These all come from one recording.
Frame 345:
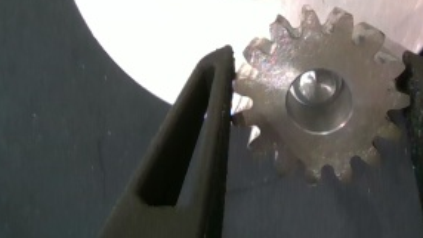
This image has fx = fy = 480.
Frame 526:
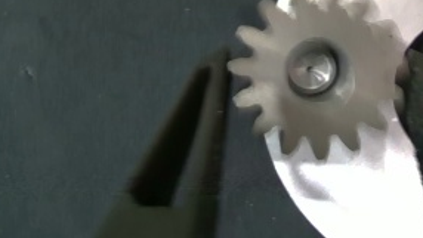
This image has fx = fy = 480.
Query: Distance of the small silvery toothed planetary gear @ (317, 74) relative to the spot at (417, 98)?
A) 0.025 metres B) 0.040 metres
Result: A) 0.025 metres
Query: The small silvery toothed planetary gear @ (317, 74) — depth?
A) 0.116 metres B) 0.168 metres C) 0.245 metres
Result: A) 0.116 metres
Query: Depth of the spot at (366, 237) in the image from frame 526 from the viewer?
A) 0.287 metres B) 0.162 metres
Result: B) 0.162 metres
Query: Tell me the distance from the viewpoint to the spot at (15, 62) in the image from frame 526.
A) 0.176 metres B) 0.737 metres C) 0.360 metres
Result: A) 0.176 metres
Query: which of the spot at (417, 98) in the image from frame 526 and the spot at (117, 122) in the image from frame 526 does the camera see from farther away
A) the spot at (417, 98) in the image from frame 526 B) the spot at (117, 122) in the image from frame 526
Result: B) the spot at (117, 122) in the image from frame 526
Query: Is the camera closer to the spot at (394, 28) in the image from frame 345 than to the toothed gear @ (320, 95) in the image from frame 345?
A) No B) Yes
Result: A) No
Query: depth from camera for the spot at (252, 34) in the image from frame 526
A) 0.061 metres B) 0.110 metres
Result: B) 0.110 metres
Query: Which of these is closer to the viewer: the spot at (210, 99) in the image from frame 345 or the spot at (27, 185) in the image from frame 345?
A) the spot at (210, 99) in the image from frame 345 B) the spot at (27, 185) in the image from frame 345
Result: A) the spot at (210, 99) in the image from frame 345
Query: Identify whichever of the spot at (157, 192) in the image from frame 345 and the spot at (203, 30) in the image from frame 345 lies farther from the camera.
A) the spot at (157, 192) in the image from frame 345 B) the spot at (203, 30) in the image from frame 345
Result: B) the spot at (203, 30) in the image from frame 345
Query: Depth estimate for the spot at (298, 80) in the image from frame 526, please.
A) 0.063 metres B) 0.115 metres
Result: B) 0.115 metres
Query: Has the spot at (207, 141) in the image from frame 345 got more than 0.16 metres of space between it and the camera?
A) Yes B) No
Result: B) No
